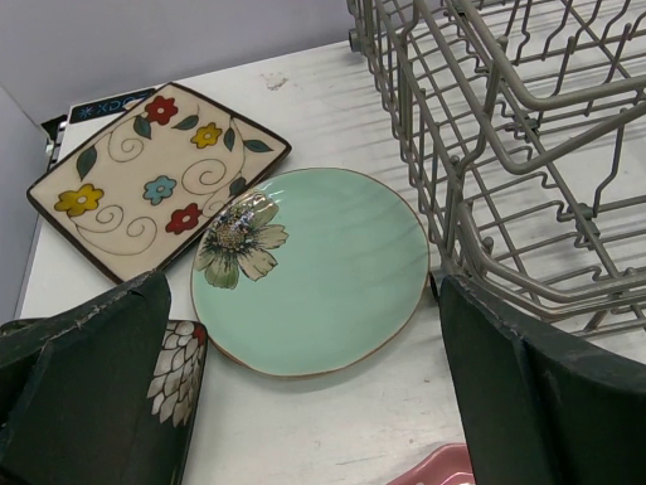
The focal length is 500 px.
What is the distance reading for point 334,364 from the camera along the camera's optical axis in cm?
36.1

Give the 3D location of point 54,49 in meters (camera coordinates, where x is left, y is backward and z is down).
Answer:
(0.313, -0.563, -0.225)

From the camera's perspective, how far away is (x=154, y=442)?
1.094ft

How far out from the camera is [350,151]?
49.5cm

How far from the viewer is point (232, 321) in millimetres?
401

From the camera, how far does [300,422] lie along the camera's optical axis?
1.167 feet

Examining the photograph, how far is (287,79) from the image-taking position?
57.7 centimetres

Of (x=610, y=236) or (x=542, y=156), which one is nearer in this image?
(x=542, y=156)

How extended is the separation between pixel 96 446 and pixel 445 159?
0.224 meters

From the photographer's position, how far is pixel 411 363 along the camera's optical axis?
366 millimetres

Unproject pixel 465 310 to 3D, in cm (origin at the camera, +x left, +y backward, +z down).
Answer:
(-3.5, -12.1, 1.7)

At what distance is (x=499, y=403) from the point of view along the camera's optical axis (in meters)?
0.100

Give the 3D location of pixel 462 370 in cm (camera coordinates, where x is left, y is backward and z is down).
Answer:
(-3.5, -12.5, 3.2)

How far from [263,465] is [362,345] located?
10.7 centimetres

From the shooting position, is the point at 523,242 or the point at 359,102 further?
the point at 359,102

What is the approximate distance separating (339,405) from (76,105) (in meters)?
0.513

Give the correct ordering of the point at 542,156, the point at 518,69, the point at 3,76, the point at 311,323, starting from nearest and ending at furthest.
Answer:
the point at 542,156 → the point at 311,323 → the point at 518,69 → the point at 3,76

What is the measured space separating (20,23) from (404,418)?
0.566 metres

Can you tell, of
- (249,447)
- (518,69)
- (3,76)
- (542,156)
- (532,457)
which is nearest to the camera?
(532,457)

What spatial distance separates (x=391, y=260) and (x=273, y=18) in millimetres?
346

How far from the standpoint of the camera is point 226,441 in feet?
1.171

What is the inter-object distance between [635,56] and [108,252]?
0.556 meters

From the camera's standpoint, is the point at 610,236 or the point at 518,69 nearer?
the point at 610,236
